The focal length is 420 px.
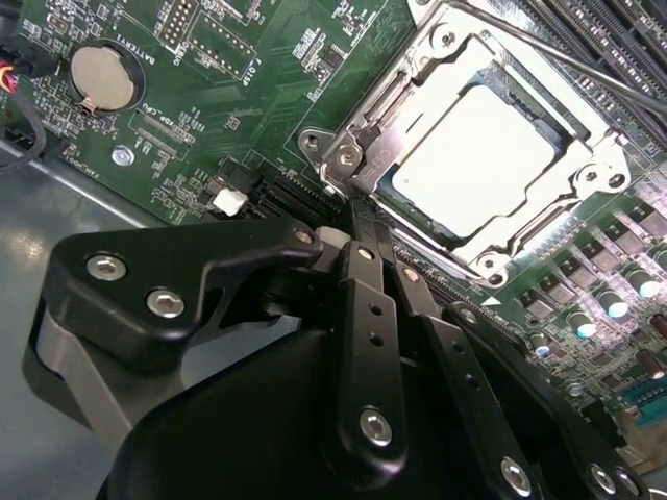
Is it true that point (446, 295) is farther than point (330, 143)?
Yes

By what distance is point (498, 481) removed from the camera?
61mm

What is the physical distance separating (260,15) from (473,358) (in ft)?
0.375

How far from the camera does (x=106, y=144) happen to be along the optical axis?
0.149m

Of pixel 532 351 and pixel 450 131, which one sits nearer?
pixel 450 131

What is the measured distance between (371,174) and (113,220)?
0.097 meters

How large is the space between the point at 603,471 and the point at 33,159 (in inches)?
7.34

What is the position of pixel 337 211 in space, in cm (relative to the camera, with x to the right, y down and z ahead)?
(0.2, -1.4, 15.9)

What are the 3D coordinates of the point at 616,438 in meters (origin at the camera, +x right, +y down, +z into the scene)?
(0.134, 0.089, 0.192)

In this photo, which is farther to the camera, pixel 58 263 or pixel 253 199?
pixel 253 199

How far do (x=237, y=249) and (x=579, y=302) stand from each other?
153 millimetres

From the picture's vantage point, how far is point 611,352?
190 mm

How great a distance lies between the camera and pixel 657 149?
0.459ft

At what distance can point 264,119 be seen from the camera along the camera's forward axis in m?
0.141

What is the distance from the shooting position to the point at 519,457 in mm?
68

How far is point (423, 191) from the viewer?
14.3cm

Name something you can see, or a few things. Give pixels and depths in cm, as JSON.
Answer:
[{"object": "cpu cover", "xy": [521, 224], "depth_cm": 15.2}]

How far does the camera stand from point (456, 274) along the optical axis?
0.171 m
